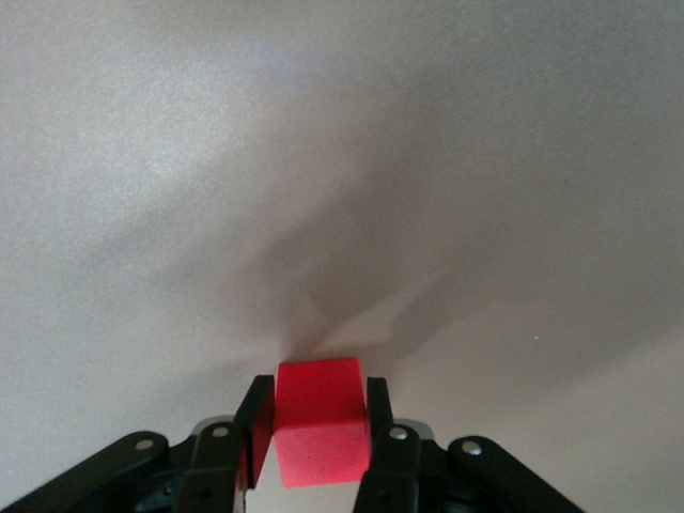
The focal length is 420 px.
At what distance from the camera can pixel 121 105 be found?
13.1cm

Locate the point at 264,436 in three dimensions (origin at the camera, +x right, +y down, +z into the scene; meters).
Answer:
(-0.028, 0.061, 0.143)

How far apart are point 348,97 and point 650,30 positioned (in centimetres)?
9.8

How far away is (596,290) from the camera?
17.5 cm

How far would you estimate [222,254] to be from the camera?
0.157 meters

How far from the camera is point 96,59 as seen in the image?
0.408ft

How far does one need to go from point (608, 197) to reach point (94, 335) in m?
0.211

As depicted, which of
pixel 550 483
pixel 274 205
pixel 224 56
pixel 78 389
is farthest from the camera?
pixel 550 483

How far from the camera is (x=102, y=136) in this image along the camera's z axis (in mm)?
134

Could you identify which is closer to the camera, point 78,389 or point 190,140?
point 190,140

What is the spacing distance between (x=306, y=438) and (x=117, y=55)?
141mm

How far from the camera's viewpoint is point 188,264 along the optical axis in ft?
0.516

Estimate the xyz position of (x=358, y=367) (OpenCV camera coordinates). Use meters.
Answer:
(0.006, 0.045, 0.176)

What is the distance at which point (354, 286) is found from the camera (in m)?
0.167

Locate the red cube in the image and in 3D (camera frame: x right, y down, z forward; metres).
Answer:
(319,422), at (-0.009, 0.058, 0.148)

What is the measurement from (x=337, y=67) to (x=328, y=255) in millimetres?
66

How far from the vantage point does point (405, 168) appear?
146 millimetres

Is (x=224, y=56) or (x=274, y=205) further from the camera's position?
(x=274, y=205)
